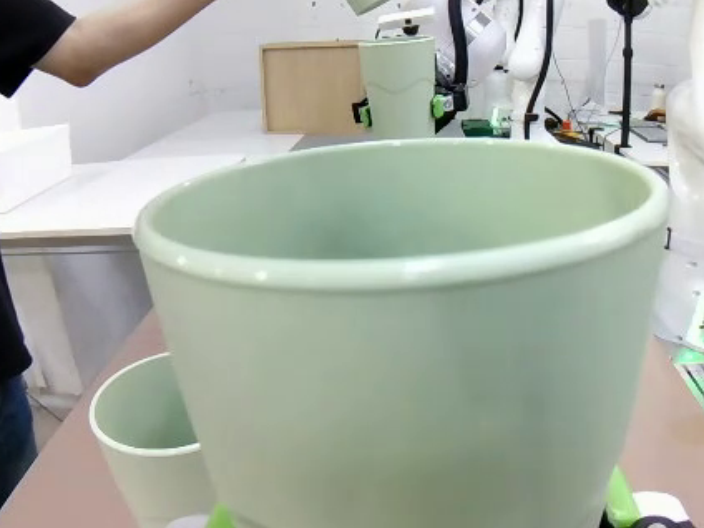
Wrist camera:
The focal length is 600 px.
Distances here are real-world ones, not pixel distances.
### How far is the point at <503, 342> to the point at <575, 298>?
0.009 m or so.

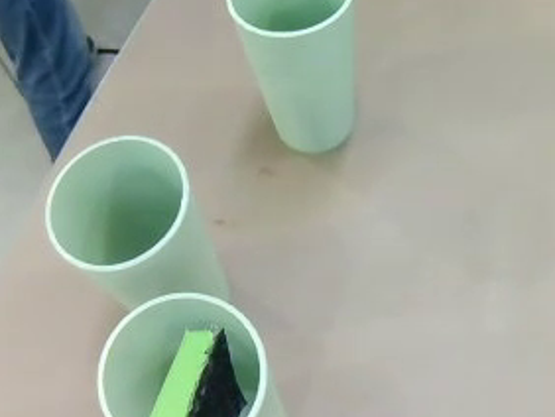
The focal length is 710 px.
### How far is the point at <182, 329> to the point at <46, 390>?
0.201 m or so.

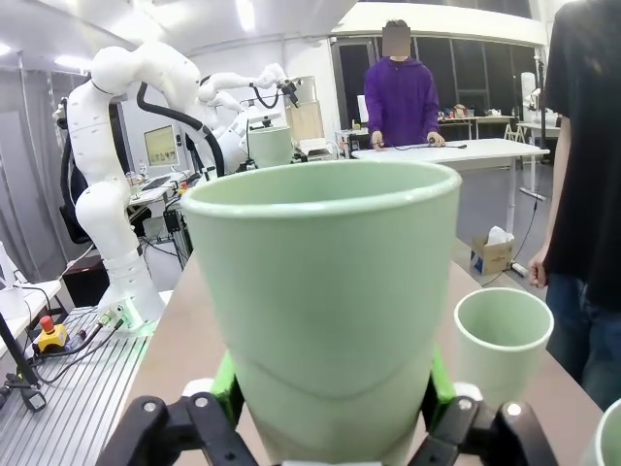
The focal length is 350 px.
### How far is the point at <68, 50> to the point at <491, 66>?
6.913 m or so.

